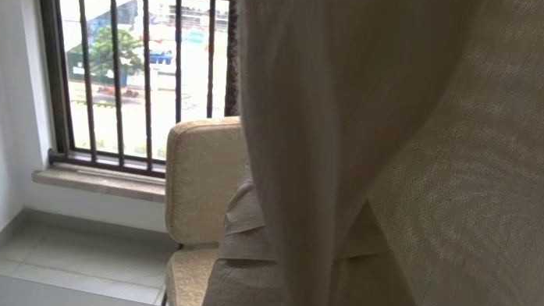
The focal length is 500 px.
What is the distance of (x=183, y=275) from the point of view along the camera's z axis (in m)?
1.467

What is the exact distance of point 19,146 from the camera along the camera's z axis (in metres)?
2.014

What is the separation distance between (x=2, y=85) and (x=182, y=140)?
3.058ft

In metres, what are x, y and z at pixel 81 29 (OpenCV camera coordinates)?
(-0.723, -0.471, 1.886)

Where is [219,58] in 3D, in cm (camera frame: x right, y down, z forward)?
(-19.5, -35.2, 188.0)

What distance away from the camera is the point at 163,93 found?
1.969 meters

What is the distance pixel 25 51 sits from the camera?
6.054 ft

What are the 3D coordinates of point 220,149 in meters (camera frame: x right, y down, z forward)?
(-0.152, -0.011, 1.496)

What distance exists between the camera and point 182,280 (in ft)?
4.738

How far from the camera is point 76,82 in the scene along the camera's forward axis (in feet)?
6.547

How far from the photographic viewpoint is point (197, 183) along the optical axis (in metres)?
1.501

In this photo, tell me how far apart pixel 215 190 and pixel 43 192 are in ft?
3.235

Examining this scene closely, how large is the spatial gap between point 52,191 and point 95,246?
29.3 centimetres

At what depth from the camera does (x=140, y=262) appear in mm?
2035

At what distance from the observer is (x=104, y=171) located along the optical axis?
2.108 metres
